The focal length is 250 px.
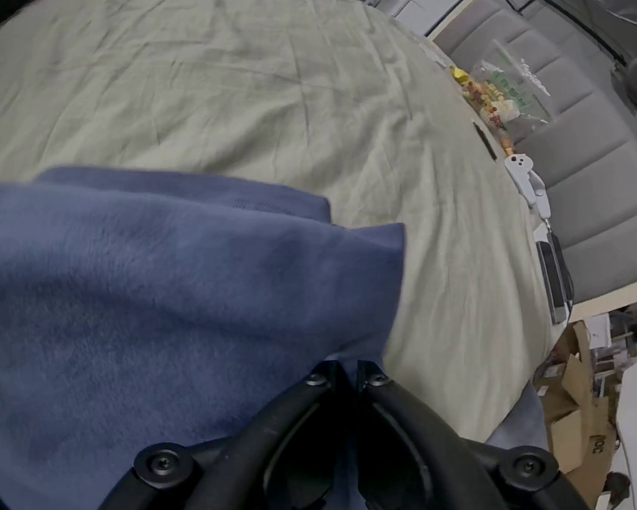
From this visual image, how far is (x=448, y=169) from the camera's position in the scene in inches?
10.52

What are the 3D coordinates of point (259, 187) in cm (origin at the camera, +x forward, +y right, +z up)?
(14.5, -3.6, 4.1)

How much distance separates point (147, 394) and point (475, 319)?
0.245 meters

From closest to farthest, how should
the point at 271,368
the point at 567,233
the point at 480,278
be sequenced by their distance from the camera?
the point at 271,368 < the point at 480,278 < the point at 567,233

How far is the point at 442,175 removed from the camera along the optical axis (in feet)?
0.834

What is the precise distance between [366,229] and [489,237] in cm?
20.0

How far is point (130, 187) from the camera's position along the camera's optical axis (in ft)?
0.353

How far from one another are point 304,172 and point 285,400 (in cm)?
13.9

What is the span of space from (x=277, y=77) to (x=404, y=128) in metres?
0.152

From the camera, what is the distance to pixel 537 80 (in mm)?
295

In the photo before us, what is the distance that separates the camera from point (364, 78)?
10.44 inches

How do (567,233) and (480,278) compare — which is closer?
(480,278)

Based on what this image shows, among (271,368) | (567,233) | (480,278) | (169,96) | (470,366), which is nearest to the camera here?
(271,368)

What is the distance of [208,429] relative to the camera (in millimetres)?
87

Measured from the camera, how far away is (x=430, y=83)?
0.393m

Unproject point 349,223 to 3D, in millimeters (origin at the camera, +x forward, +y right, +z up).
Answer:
(169, 21, 21)

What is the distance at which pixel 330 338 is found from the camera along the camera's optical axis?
118mm

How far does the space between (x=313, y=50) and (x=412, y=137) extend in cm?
16.7

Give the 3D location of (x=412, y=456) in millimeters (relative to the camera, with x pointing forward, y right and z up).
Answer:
(49, 23, -54)

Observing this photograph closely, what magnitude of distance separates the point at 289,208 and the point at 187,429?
0.423ft

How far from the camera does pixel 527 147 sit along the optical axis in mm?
479

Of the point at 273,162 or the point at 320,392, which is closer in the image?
the point at 320,392

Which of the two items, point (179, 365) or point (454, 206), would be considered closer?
point (179, 365)
